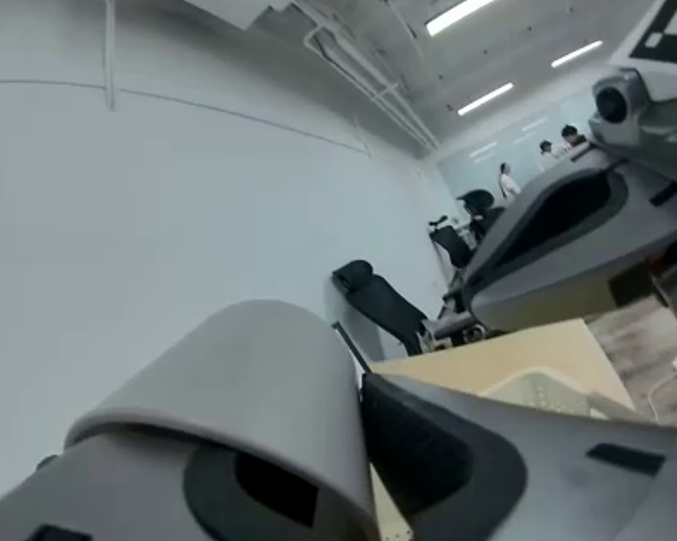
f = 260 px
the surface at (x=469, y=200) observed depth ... 1.55 metres.
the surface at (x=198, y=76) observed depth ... 1.10 metres.
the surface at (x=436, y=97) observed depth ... 4.31 metres.
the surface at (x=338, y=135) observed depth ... 2.21 metres.
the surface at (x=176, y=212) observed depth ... 0.85 metres.
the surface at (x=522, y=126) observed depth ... 4.04 metres.
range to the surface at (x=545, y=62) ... 3.39 metres.
